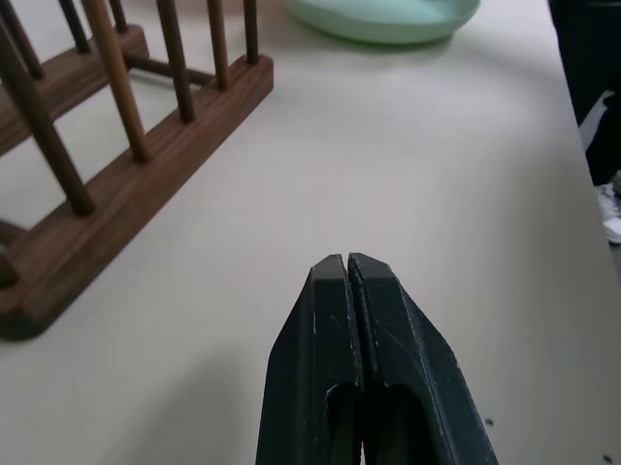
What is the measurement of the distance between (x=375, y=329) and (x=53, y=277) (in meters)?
0.125

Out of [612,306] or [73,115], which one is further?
[73,115]

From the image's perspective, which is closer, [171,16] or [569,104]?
[171,16]

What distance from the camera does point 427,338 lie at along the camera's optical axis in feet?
0.224

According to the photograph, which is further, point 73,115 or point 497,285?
point 73,115

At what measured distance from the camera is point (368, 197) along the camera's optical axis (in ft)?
0.654

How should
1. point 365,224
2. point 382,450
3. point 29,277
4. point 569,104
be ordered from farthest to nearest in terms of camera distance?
point 569,104, point 365,224, point 29,277, point 382,450

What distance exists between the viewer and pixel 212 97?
219mm

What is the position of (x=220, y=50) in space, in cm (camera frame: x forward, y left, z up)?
(20.9, 4.9, 10.1)

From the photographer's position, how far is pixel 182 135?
19.4 cm

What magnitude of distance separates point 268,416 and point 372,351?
0.020m

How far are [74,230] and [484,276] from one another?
17.4 cm

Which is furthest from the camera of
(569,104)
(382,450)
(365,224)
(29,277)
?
(569,104)

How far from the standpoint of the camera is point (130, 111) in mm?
162

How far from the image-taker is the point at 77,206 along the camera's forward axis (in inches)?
5.89

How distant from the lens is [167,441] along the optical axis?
4.61 inches

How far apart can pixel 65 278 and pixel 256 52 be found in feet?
0.567

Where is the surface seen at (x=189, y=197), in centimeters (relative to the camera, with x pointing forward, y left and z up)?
(19.2, 6.0, 1.8)

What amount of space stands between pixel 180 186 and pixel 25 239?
0.234 ft

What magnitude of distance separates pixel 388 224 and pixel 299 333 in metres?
0.129

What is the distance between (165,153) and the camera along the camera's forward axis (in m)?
0.184

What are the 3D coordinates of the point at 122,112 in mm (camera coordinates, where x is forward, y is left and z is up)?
(161, 80, 52)

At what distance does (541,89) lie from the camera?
0.965ft
